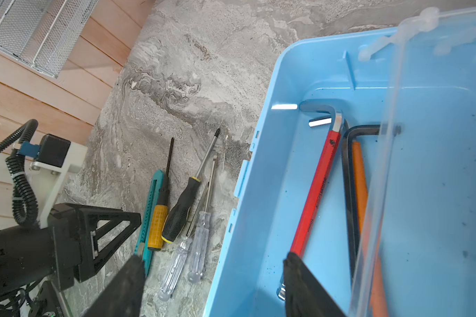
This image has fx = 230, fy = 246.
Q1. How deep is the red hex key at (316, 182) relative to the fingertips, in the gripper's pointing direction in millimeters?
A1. About 114 millimetres, forward only.

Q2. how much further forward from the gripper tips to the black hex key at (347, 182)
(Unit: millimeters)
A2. 104 millimetres or so.

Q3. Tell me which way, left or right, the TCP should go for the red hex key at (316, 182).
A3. From what I can see, right.

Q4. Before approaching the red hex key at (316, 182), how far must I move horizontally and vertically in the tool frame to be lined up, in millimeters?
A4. You'd move 103 millimetres right and 50 millimetres down.

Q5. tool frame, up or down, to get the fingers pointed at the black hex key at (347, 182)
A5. It's down.

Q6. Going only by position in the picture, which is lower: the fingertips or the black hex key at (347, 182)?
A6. In the picture, the fingertips appear lower than the black hex key at (347, 182).

